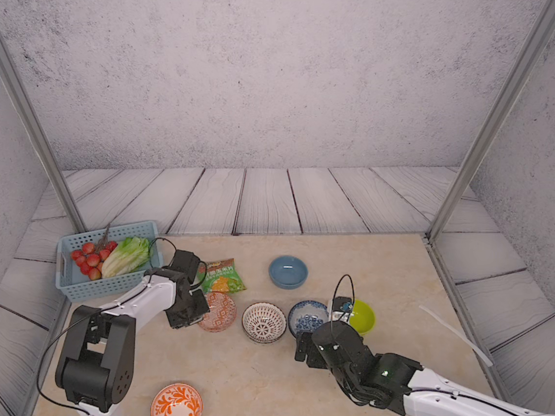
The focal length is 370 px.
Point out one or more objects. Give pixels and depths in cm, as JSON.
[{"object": "orange floral bowl", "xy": [176, 409], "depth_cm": 85.4}, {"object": "red cherry tomatoes bunch", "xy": [89, 259], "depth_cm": 112.2}, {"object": "white cable strip", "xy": [476, 351], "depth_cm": 96.6}, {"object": "plain blue bowl", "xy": [287, 272], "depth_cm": 111.3}]
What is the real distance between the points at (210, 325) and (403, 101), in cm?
76.3
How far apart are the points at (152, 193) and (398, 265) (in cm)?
80.3
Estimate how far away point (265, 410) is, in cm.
86.8
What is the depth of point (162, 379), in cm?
91.7
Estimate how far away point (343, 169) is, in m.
1.086
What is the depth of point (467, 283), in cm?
111.2
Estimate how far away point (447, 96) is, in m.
0.926
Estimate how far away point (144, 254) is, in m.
1.117
